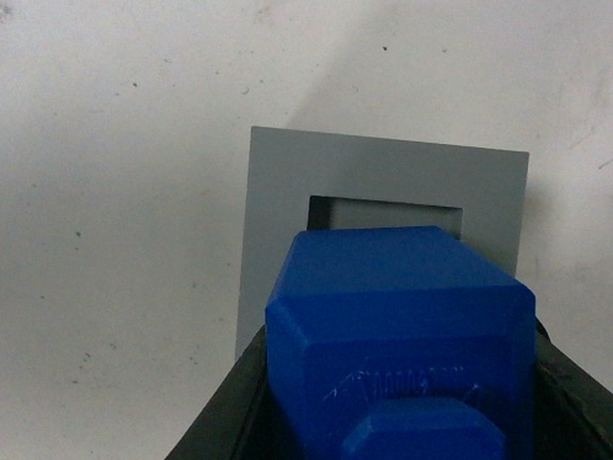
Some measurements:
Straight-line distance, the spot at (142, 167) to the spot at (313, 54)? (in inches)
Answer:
3.7in
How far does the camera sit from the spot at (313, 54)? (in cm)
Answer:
22.5cm
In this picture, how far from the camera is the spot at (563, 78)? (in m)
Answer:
0.224m
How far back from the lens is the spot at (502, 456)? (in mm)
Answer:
67mm
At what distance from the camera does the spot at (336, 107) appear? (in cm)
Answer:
22.6cm
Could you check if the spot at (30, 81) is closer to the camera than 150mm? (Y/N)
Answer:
N
